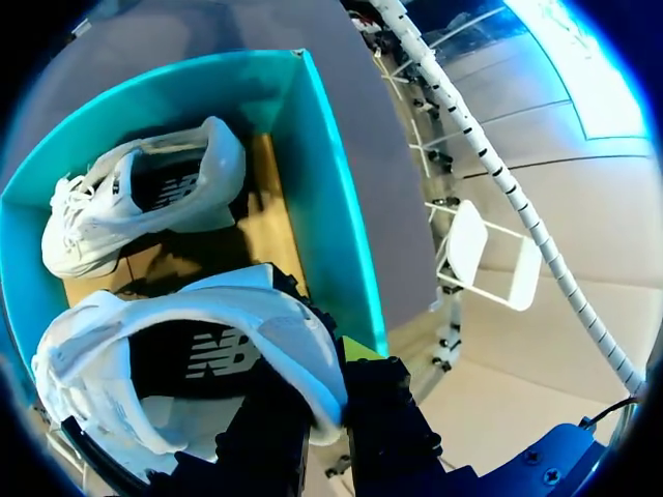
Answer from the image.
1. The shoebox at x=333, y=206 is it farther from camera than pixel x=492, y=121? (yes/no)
no
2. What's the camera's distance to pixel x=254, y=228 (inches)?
Estimated at 9.4 inches.
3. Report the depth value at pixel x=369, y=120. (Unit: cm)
I'd estimate 30.4 centimetres.
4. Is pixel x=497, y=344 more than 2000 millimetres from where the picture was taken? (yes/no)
no
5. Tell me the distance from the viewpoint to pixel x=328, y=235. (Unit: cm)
Its depth is about 16.8 centimetres.
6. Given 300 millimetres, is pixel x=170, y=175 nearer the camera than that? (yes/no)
yes
